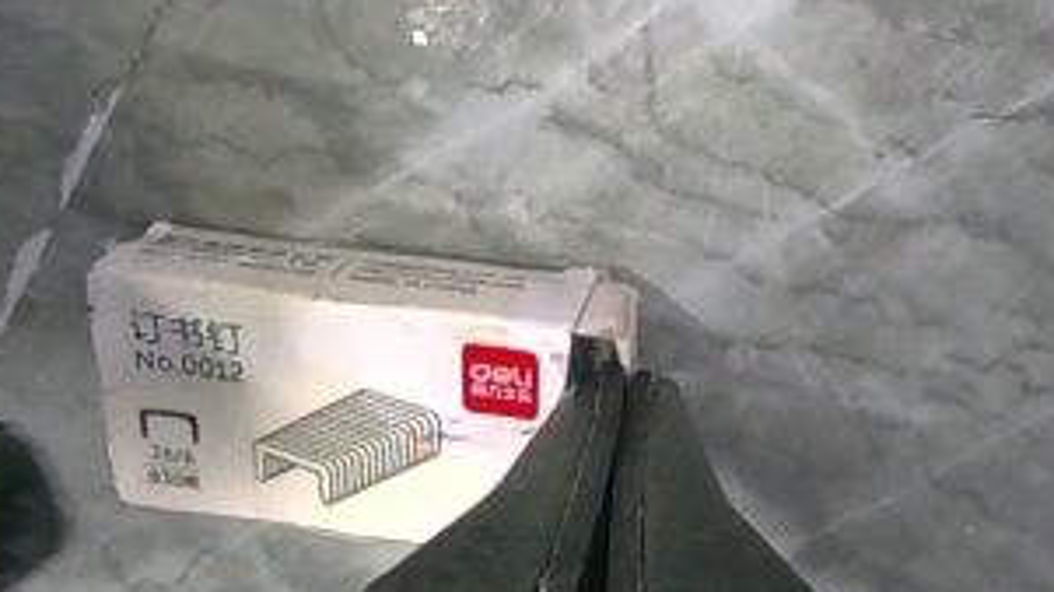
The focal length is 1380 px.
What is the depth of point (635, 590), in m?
0.087
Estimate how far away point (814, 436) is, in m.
0.165
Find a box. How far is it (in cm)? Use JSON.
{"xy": [341, 390], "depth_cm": 15.0}
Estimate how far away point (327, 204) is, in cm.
16.3
